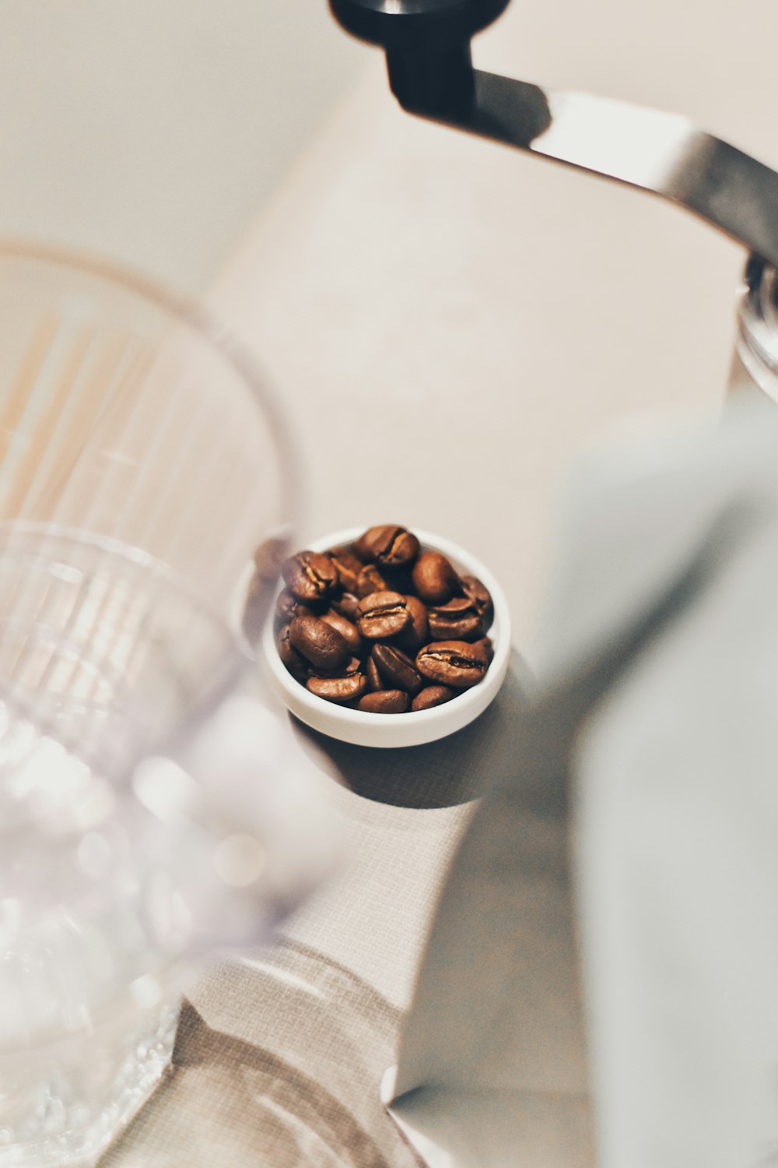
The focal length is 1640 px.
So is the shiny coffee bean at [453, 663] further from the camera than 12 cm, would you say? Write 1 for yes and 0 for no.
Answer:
1
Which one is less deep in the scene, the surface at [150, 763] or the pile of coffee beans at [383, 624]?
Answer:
Should be the surface at [150, 763].
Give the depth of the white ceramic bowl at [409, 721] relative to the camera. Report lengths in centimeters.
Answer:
Looks like 27.3 cm.
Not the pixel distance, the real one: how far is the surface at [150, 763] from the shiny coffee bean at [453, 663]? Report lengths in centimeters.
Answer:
6.5 cm
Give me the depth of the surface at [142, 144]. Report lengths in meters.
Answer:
About 0.363 m.
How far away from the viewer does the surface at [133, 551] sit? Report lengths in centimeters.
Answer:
Approximately 25.2 cm.
